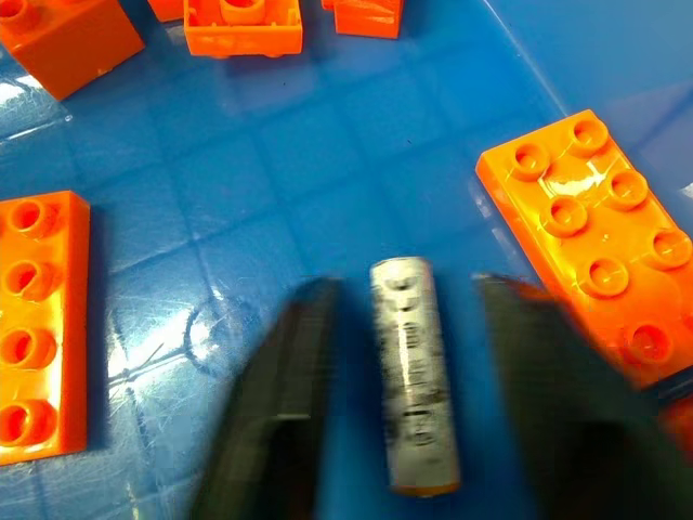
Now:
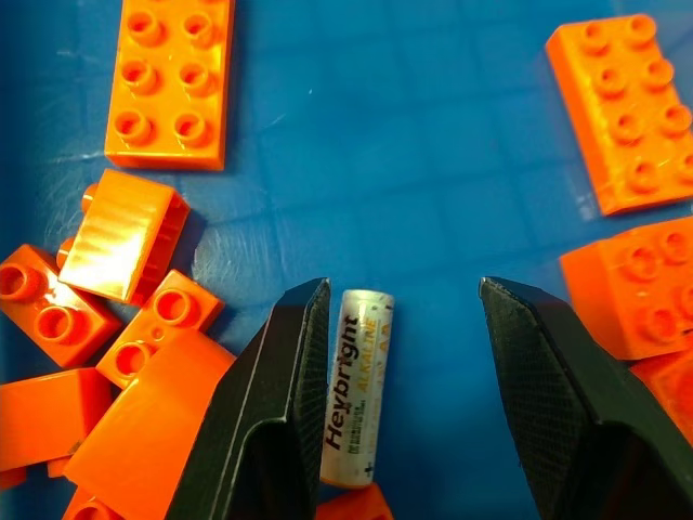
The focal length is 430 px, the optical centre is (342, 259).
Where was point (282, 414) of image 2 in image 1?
on the gripper
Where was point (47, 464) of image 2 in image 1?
out of view
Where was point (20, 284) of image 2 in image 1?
out of view
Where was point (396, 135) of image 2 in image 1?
hidden
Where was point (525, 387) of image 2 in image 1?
on the gripper
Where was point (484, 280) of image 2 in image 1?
on the gripper
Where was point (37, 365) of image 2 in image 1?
out of view
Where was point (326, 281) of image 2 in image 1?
on the gripper
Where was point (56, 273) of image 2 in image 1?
out of view
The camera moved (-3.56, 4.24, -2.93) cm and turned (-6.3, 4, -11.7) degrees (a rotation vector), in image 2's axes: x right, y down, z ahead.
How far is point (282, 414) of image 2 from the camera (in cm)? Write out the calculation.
Same point in image 1: it moves with the camera, so can't triangulate
Depth ~ 6.2 cm
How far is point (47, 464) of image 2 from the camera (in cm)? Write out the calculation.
Same point in image 1: out of view, so can't triangulate
Depth ~ 9.8 cm
